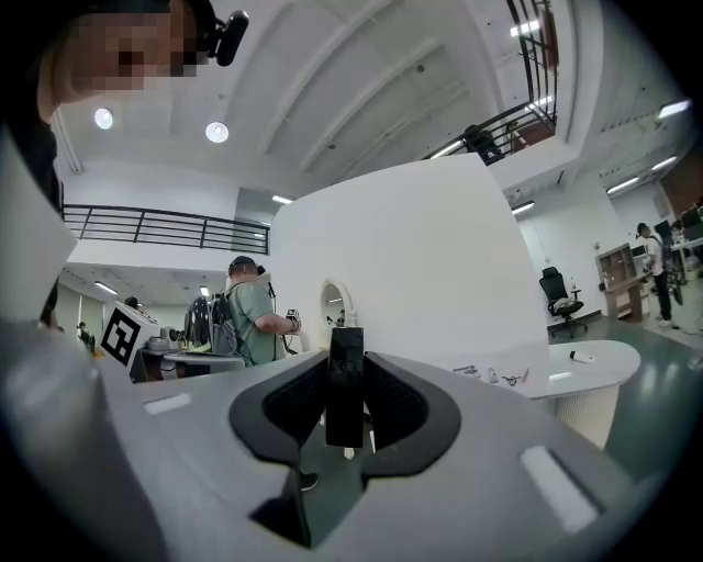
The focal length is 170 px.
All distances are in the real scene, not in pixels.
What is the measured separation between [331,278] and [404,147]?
207.42 inches

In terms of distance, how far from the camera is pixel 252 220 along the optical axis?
412.3cm

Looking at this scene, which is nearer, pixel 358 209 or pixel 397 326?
pixel 397 326

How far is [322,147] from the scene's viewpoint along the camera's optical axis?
433.9 cm

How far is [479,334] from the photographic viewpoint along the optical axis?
2.727 feet

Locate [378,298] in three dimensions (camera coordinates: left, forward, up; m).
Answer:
(-0.236, 1.423, -0.185)

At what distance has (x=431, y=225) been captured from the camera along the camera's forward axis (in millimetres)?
1097

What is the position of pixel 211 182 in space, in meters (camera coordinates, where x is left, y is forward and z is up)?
(3.889, 3.424, 2.621)

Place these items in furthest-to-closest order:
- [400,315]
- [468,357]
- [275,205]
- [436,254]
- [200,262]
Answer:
[275,205] → [200,262] → [400,315] → [436,254] → [468,357]

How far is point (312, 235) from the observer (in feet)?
7.588

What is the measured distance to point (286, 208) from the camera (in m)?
3.257

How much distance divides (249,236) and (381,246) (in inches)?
152.23

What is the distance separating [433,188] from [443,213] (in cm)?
22.6

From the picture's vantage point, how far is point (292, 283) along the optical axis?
107.00 inches

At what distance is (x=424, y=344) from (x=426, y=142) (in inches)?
233.52

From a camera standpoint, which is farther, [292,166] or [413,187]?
[292,166]

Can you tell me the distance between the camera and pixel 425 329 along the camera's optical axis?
1.092 metres
